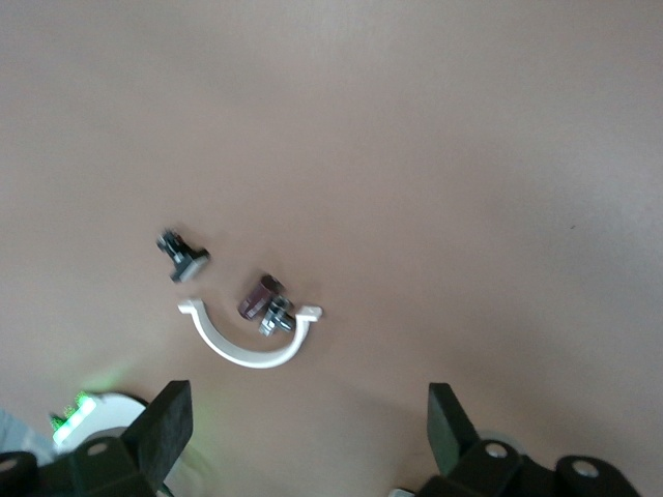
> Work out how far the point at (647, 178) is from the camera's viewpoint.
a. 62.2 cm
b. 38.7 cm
b
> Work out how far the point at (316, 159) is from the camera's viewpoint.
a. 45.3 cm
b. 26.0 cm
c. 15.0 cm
a
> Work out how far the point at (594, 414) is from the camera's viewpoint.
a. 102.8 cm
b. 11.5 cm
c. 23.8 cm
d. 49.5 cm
d
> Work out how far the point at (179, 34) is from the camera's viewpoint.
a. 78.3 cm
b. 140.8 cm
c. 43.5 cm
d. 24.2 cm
c
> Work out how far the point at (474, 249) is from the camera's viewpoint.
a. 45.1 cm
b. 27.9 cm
a
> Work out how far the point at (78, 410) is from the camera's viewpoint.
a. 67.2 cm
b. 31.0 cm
a
